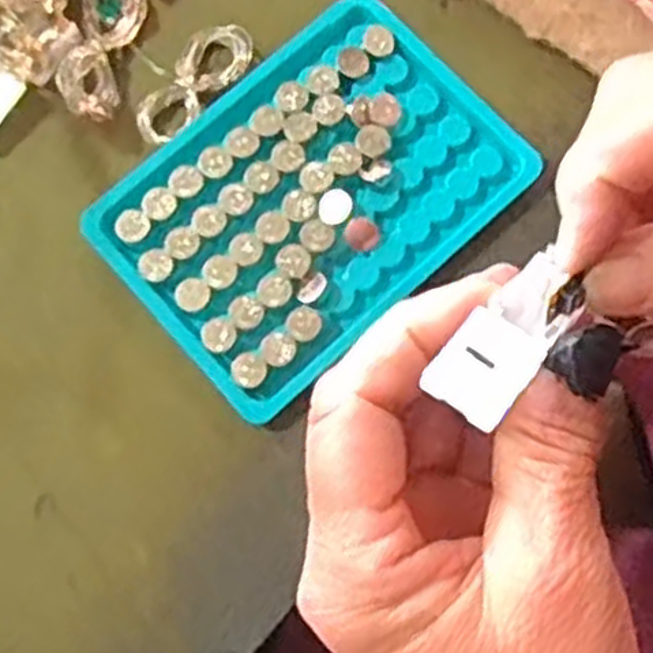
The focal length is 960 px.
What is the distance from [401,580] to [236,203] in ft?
0.51

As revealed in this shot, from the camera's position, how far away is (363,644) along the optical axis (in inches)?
8.31

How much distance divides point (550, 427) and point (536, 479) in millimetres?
13

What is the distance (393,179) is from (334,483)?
135 mm

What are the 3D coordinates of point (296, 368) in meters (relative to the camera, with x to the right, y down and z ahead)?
(-0.010, 0.013, 0.312)

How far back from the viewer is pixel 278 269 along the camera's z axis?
31.5cm

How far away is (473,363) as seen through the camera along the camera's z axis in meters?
0.22

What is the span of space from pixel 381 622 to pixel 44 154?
213 millimetres

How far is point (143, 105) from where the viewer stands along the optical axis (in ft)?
1.11

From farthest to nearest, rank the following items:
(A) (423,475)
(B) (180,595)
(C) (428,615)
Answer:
(B) (180,595) > (A) (423,475) > (C) (428,615)

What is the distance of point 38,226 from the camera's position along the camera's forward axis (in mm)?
336

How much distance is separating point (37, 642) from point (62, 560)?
0.03 metres

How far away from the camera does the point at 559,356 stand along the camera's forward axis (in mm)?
226

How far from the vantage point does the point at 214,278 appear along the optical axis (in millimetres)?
316

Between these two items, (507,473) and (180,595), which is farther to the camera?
(180,595)

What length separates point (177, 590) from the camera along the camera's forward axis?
0.30m

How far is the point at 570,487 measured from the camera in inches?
8.61

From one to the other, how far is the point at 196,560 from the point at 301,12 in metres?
0.19

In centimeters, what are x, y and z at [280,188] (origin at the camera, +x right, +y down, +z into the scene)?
(-1.5, -4.7, 32.2)

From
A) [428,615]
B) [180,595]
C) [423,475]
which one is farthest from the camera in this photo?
[180,595]

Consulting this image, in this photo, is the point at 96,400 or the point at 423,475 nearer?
the point at 423,475

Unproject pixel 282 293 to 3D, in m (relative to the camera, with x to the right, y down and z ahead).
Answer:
(-0.014, -0.011, 0.313)

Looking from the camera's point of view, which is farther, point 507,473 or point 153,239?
point 153,239
